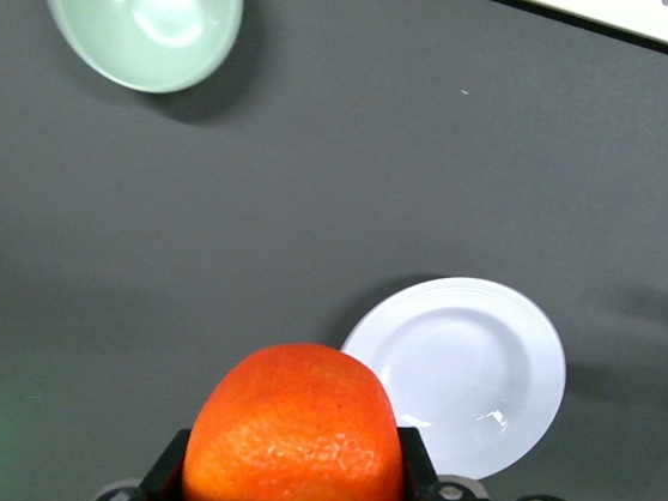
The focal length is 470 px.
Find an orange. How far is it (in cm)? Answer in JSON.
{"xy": [292, 476], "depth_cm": 12.4}
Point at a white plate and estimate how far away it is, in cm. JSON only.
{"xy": [465, 354], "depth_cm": 46.1}
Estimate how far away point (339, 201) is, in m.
0.427
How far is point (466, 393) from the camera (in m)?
0.474
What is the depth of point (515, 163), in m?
0.419
